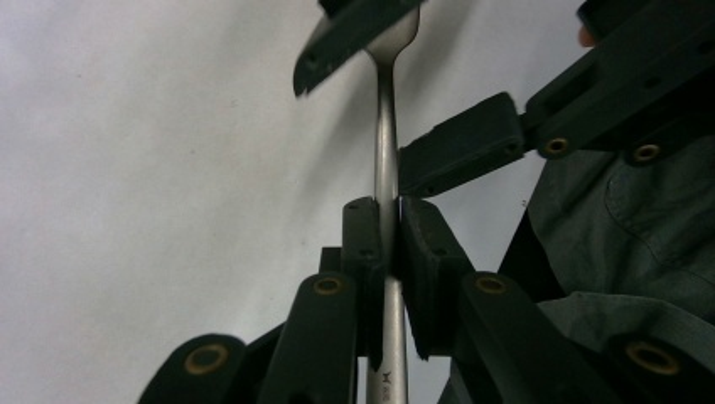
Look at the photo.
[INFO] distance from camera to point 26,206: 5 inches
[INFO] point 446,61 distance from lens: 7 inches
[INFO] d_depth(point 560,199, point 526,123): 6 inches
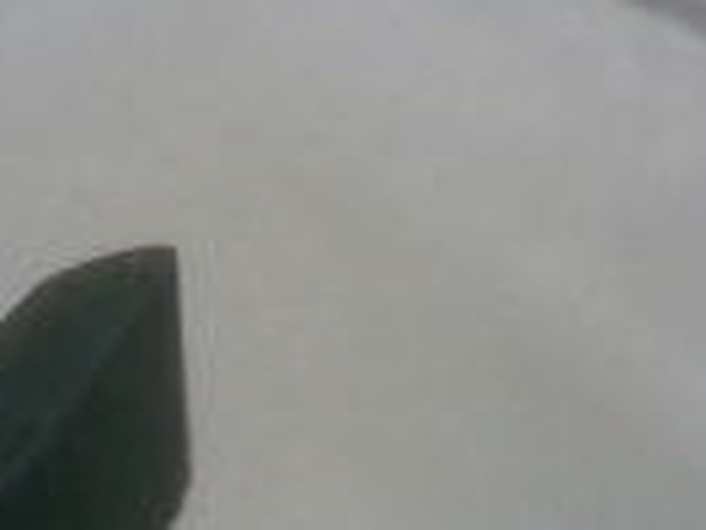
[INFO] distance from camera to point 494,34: 9 inches
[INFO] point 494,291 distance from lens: 8 inches
